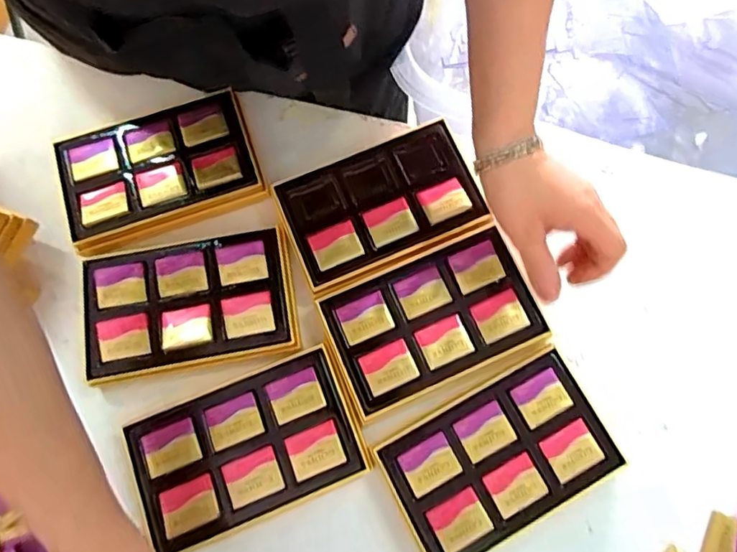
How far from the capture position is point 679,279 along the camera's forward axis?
0.511 metres

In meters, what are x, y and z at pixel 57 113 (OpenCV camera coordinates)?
(-0.291, -0.153, 0.537)

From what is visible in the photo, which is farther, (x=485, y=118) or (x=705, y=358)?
(x=705, y=358)

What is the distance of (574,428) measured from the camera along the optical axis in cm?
44.2

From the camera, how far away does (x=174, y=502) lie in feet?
1.438

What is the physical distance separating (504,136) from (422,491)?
264 mm

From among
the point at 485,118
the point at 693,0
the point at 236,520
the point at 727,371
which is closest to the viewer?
the point at 485,118

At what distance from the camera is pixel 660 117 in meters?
0.816

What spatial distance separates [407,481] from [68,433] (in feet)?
0.758

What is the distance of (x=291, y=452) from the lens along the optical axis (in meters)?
0.444

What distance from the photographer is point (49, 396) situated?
321 mm

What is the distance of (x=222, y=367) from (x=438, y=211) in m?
0.218

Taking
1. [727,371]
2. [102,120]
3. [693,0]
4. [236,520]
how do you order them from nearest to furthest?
[236,520]
[727,371]
[102,120]
[693,0]

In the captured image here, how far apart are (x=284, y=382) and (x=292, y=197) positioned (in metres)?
0.155

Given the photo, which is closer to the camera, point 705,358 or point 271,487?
point 271,487

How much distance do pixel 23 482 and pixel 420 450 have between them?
25.5cm

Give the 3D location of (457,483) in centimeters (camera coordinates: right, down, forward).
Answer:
(6.6, 15.2, 43.6)

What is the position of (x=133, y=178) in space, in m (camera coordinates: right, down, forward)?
(-0.203, -0.086, 0.499)

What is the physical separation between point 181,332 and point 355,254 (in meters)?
0.151

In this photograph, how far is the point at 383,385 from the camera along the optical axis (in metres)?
0.453

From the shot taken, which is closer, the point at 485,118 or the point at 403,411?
the point at 485,118

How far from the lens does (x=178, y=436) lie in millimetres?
450

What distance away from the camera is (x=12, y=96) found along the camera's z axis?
0.522 metres
